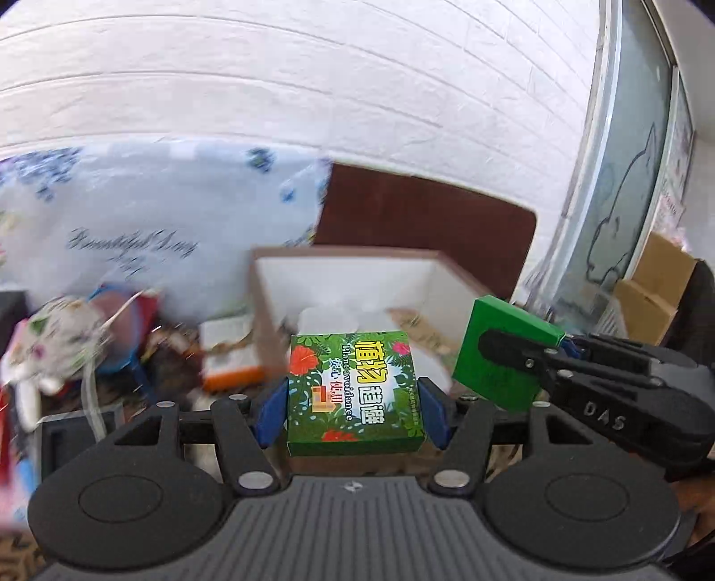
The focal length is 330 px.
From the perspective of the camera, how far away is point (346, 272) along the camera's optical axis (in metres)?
0.473

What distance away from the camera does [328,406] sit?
0.134m

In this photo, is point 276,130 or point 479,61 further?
point 479,61

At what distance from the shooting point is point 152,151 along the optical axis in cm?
28.9

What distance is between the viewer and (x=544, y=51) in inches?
18.16

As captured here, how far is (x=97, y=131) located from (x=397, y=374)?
1.332 feet

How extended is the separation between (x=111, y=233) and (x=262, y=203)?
19.1cm

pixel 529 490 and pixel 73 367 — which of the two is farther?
pixel 73 367

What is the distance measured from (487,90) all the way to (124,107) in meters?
0.557

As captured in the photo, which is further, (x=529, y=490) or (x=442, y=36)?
(x=442, y=36)

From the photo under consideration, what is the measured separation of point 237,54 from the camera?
0.960 feet

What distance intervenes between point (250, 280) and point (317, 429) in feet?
1.049

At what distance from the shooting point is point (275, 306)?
452 millimetres

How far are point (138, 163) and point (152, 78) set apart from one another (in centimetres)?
10.5

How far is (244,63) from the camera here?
0.303 meters

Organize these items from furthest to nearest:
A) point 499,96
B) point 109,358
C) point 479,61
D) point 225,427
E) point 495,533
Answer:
point 499,96, point 479,61, point 109,358, point 225,427, point 495,533

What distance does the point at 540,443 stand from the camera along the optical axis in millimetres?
68

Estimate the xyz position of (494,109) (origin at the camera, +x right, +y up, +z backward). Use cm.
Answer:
(25.6, 35.2, -49.0)

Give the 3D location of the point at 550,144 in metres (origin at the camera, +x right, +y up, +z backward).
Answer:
(0.454, 0.363, -0.601)

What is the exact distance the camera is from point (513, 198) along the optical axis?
24.69 inches

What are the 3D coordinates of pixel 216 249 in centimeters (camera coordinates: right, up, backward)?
(-16.8, 6.6, -38.3)

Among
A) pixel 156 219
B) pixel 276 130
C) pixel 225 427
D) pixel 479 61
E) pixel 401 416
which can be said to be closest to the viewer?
pixel 225 427

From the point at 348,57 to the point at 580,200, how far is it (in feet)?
2.372
